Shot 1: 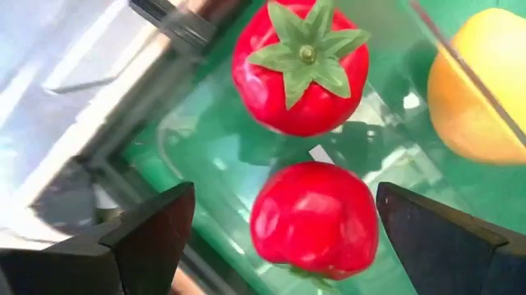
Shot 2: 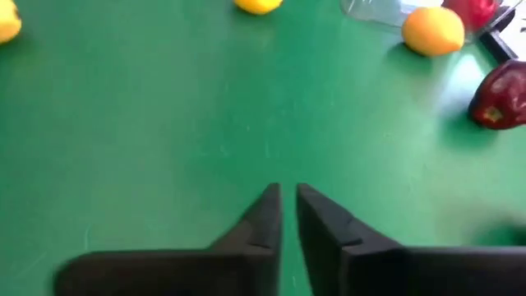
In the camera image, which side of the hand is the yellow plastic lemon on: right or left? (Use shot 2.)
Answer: Right
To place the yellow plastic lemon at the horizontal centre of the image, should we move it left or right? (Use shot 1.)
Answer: Left
